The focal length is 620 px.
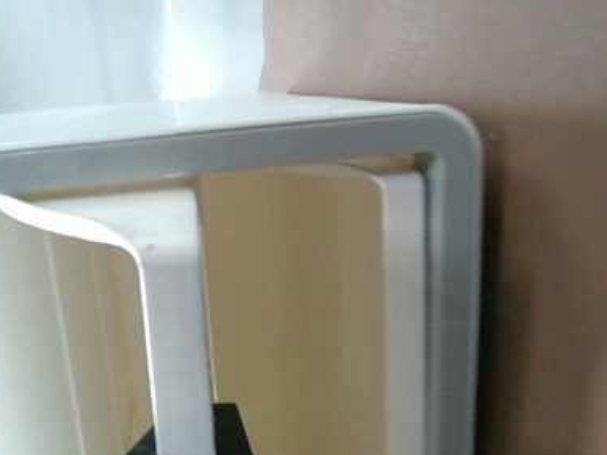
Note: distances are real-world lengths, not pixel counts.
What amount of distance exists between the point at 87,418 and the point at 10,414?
0.12 meters

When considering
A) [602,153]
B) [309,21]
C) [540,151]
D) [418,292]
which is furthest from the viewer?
[309,21]

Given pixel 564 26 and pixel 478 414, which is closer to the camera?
pixel 564 26

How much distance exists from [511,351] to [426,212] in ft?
0.15

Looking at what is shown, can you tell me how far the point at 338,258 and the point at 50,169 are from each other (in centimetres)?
10.7

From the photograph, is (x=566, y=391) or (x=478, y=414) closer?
(x=566, y=391)

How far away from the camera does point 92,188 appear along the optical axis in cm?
15.7

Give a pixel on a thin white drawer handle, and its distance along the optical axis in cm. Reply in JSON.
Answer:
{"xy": [173, 362], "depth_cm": 12.6}

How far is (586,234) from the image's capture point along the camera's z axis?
0.15m

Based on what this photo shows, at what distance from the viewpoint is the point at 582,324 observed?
0.15 meters

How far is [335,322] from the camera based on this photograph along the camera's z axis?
23.8 cm

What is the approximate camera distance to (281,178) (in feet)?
0.73

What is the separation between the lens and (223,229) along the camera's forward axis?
0.27 m

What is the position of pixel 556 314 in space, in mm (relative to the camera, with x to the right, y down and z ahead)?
(63, 22, 162)

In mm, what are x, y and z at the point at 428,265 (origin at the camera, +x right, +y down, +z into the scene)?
(36, 11, 188)

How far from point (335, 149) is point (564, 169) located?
0.181ft

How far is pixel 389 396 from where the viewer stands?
0.20 m

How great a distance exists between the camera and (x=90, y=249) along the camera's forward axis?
0.32 m
